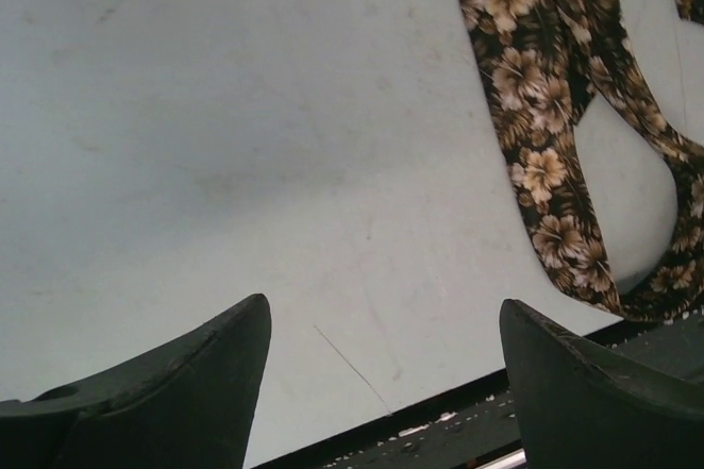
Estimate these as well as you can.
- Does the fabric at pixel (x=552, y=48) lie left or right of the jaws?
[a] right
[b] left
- [a]
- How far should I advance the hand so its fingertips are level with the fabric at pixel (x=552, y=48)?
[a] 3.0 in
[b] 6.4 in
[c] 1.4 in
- [b]
